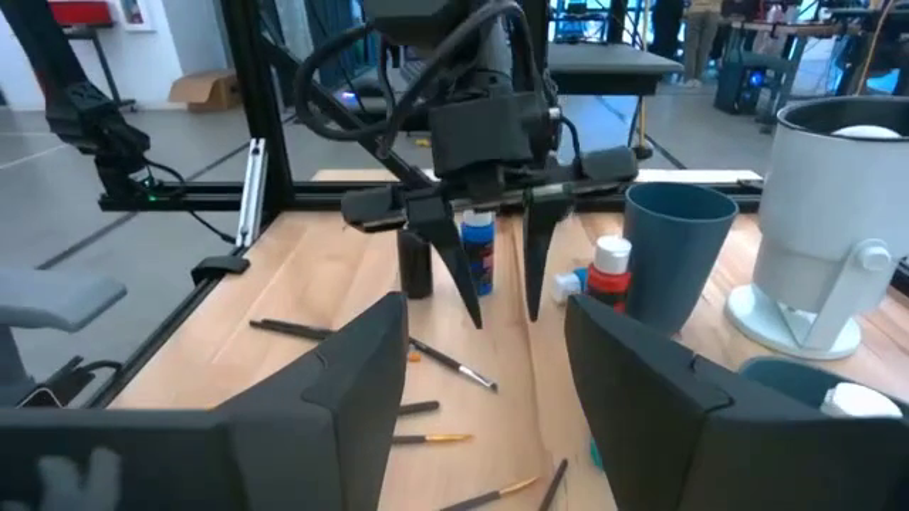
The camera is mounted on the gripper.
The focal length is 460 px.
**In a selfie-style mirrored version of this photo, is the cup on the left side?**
yes

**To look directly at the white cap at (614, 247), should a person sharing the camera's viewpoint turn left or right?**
right

